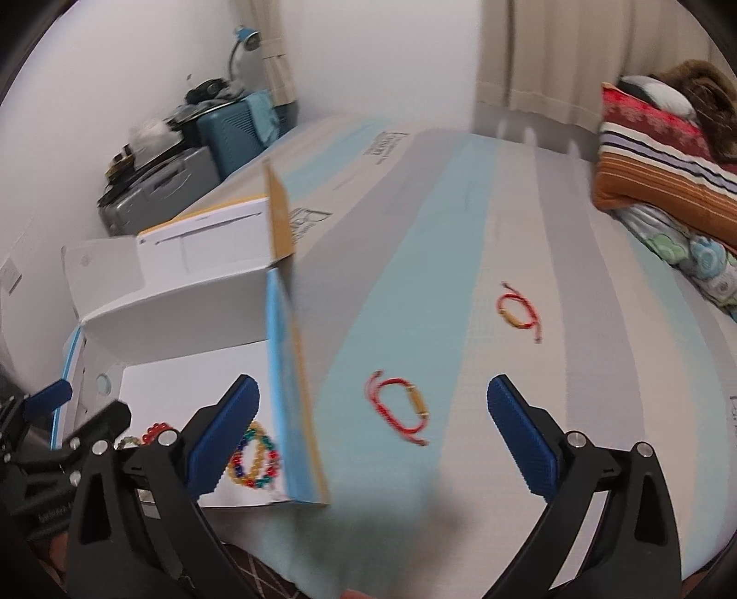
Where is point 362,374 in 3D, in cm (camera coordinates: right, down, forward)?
(-1.6, 8.9, 33.1)

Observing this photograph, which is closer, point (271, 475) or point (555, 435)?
point (555, 435)

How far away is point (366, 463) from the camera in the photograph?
0.856 feet

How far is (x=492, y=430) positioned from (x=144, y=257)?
26.67 inches

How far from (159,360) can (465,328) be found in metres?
0.46

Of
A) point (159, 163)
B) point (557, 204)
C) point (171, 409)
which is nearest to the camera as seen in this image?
point (171, 409)

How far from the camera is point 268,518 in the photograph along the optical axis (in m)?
0.22

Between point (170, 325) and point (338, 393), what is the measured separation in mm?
242

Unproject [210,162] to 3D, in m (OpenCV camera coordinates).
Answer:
(-0.617, -0.515, 0.837)

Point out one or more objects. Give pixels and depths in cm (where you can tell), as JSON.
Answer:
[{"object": "red cord bracelet", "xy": [399, 406]}, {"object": "box", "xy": [184, 294], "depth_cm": 28.1}]

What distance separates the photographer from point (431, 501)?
0.748 feet

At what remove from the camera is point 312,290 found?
434mm

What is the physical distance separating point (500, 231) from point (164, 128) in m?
1.10

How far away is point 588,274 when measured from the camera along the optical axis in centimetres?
44.8

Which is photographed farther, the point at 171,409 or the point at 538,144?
the point at 538,144

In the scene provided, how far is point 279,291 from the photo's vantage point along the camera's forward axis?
0.937 feet

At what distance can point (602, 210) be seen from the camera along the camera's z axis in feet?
2.06

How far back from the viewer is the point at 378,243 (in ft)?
1.72
